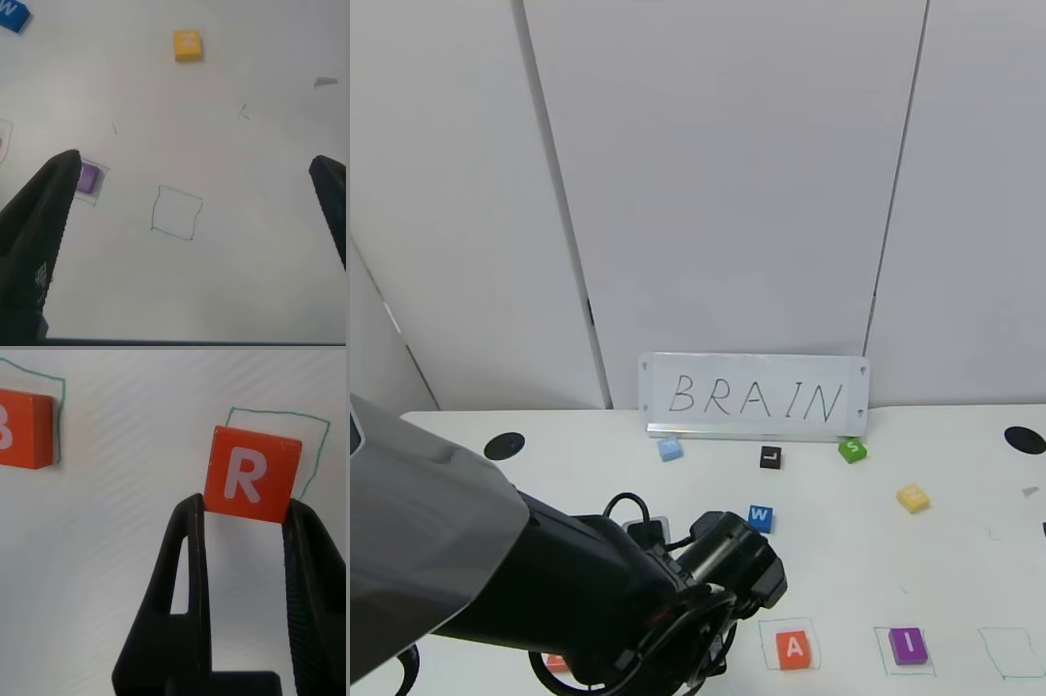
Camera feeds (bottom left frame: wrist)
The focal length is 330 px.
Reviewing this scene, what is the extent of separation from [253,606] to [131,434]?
0.100 metres

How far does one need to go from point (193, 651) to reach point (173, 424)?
9.8 cm

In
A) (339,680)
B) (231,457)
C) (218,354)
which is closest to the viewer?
(339,680)

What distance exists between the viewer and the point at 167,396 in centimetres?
13.8

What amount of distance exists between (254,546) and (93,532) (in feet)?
0.251

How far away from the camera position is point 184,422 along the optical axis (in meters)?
0.140

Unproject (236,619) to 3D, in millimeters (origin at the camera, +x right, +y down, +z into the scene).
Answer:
(33, 49, 167)

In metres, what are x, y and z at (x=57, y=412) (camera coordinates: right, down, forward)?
(-0.048, -0.047, 0.147)

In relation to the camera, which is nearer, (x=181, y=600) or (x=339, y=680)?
(x=339, y=680)

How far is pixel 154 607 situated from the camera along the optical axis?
8.4 cm

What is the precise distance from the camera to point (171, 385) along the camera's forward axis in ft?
0.447

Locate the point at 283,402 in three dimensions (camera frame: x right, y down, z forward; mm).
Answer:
(46, -50, 131)

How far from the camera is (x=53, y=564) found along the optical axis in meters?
0.171

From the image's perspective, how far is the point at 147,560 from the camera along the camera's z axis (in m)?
0.163

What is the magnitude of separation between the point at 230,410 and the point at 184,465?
0.030 m

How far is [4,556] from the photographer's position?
17.3cm

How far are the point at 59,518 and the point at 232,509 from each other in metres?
0.088

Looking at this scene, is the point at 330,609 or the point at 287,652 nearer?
the point at 330,609

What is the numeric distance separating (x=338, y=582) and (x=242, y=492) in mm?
44

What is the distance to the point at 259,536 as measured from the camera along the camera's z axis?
0.152m

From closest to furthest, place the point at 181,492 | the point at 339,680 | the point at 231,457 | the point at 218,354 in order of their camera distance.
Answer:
the point at 339,680 < the point at 231,457 < the point at 218,354 < the point at 181,492

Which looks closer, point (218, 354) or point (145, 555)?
point (218, 354)

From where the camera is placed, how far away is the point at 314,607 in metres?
0.076
